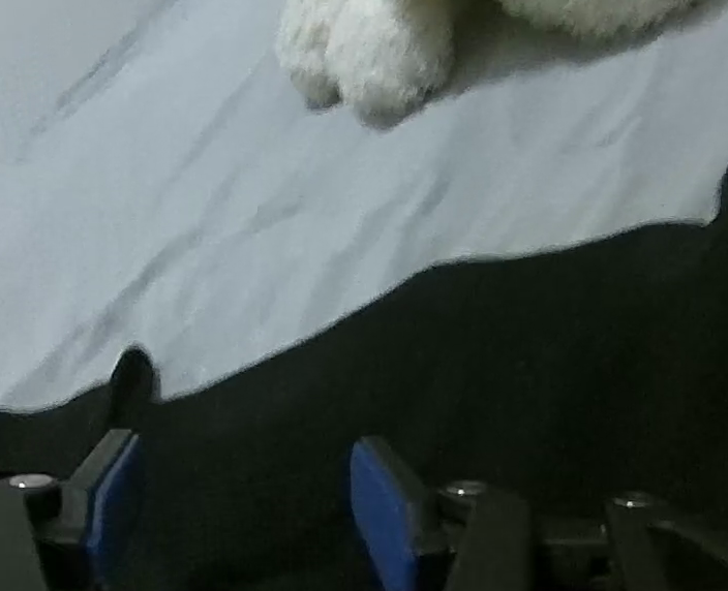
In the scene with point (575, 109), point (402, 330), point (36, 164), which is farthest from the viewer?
point (36, 164)

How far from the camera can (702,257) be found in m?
0.177

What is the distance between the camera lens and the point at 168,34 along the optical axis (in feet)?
3.047

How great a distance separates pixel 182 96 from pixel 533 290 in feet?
1.577

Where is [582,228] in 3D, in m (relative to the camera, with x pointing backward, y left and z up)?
(-0.224, -0.066, 0.019)

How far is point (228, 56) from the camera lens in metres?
0.628

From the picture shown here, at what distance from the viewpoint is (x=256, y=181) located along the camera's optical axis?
1.259 feet

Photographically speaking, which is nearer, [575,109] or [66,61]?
[575,109]

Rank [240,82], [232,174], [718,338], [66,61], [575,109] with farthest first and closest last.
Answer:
[66,61] > [240,82] > [232,174] > [575,109] > [718,338]

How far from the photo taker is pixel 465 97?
31.9 cm

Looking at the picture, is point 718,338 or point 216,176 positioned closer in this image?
point 718,338

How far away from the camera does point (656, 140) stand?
0.234m

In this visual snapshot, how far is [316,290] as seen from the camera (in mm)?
279

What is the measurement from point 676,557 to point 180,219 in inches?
14.15

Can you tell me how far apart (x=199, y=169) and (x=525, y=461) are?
33.3 centimetres

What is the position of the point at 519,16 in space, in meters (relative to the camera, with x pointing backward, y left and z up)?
(-0.314, -0.070, 0.119)

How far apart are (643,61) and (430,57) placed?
0.100m

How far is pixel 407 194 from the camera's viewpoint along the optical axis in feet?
0.951

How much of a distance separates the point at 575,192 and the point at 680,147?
0.038 m

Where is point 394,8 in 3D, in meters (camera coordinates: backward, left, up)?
(-0.332, -0.016, 0.129)

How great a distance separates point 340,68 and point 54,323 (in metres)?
0.211

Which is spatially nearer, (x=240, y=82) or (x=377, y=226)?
(x=377, y=226)

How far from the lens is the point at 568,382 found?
6.95 inches
